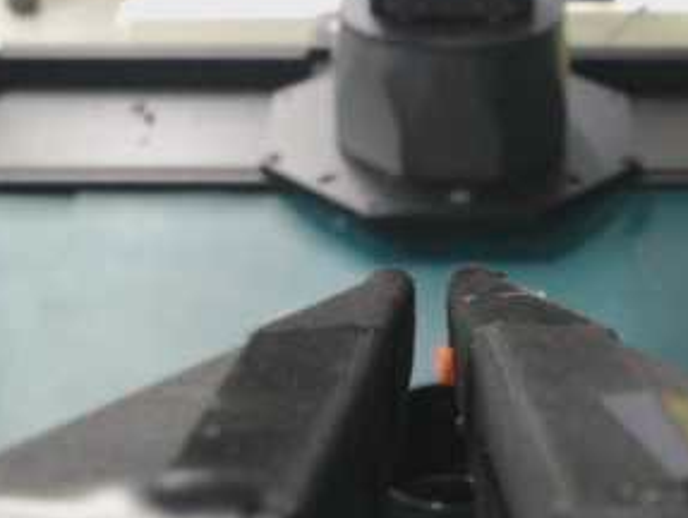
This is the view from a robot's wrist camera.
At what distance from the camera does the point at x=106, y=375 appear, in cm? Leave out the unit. 67.2
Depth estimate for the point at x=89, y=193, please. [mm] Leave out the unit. 840
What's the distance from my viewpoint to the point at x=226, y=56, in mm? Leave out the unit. 974
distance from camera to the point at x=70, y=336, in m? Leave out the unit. 0.704
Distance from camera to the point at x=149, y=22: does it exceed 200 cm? no
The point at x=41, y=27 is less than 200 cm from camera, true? no
